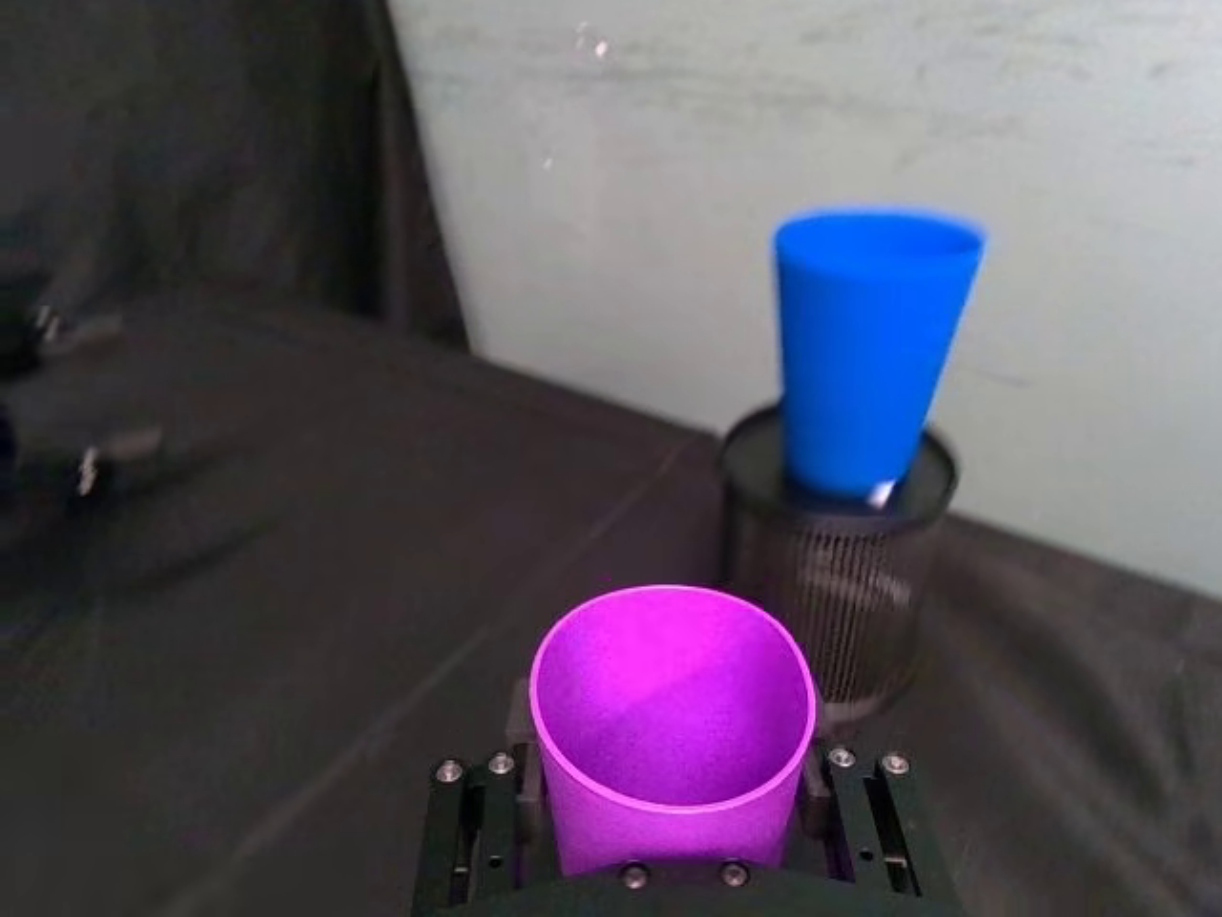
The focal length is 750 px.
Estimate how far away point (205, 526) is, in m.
0.419
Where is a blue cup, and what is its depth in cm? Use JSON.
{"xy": [871, 281], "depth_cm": 20.8}
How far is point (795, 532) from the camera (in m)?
0.250
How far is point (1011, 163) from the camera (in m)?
0.537
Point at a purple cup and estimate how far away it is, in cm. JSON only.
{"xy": [673, 692], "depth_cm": 16.4}
